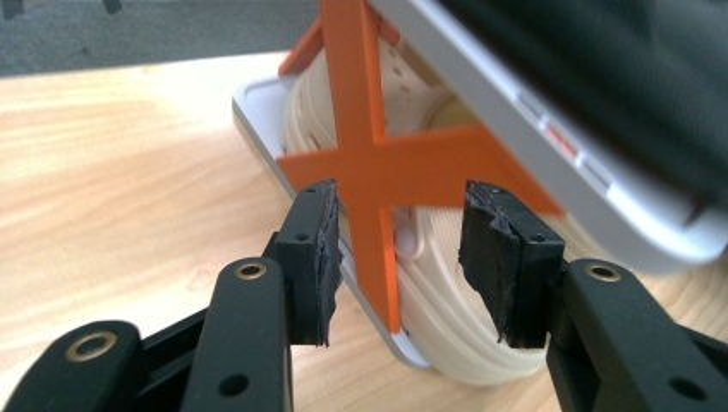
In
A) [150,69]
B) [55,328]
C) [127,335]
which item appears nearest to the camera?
[127,335]

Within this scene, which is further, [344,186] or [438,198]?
[344,186]

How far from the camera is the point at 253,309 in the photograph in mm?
62

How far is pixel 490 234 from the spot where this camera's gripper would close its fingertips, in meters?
0.032

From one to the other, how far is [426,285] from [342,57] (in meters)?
0.122

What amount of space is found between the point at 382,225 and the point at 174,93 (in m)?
0.213

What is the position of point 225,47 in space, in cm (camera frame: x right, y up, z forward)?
(-46.8, 53.9, 125.5)

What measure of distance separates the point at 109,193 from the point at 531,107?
24.9cm

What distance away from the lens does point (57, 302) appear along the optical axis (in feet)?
0.652

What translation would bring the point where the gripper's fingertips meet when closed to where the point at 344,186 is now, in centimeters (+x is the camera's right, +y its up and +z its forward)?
(-2.1, 1.3, 9.3)

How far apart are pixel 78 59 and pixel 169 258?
117.4cm

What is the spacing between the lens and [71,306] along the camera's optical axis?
0.655 ft

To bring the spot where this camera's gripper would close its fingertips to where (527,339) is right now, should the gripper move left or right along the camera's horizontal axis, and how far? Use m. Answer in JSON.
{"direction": "right", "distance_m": 0.026}

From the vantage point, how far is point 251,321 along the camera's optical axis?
0.195ft

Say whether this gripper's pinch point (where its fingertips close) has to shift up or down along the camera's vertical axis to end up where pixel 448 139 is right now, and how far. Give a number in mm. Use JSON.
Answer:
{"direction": "up", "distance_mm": 26}

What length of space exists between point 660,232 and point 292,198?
0.216 m

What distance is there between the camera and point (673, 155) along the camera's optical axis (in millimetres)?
108

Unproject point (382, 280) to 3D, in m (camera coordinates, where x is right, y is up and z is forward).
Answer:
(0.010, -0.042, 0.210)

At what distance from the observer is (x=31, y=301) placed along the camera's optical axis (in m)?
0.196

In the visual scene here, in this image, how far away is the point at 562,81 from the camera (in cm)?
11.5

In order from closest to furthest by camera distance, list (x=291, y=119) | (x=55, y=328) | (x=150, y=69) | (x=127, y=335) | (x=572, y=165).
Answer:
(x=127, y=335), (x=572, y=165), (x=55, y=328), (x=291, y=119), (x=150, y=69)

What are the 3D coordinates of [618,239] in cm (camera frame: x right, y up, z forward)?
(6.8, -0.9, 9.9)

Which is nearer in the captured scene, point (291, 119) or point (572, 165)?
point (572, 165)

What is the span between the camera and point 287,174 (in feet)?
0.860

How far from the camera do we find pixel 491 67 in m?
0.115

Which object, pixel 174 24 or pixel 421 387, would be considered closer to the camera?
pixel 421 387

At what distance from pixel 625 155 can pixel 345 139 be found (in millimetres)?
116
